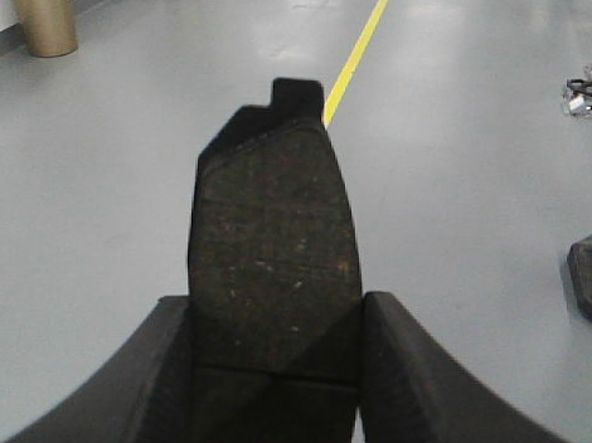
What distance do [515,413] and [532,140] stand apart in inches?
93.84

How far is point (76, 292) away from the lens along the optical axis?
1591 mm

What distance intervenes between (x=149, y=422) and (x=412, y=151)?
2.195 m

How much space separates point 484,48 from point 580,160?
3.520 feet

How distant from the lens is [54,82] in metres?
2.689

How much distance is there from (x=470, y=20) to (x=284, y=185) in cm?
354.8

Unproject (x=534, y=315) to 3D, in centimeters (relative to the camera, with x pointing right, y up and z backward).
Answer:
(58.3, -22.8, -156.6)

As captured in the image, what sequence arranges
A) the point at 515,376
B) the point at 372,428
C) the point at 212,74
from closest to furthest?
the point at 372,428, the point at 515,376, the point at 212,74

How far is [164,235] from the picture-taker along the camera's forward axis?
1.777 m

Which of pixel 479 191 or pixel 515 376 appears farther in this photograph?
pixel 479 191

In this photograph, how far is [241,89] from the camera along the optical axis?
102.87 inches

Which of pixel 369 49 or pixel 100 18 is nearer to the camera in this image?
pixel 369 49

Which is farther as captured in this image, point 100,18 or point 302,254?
point 100,18

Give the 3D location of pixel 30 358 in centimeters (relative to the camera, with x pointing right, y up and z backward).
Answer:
(-59.9, -30.9, -141.8)

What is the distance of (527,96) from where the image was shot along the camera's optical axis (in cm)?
259.5

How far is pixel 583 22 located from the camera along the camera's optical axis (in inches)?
131.73

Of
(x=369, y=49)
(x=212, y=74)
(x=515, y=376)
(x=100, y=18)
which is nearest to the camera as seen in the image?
(x=515, y=376)

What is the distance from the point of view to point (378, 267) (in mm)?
1705

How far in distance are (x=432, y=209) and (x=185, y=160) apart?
0.844 metres

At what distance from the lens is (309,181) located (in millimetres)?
125

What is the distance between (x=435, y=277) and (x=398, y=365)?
5.305 feet

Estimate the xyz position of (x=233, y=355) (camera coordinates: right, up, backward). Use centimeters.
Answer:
(-1.3, -2.7, -12.7)

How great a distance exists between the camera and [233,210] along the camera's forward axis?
0.124 metres
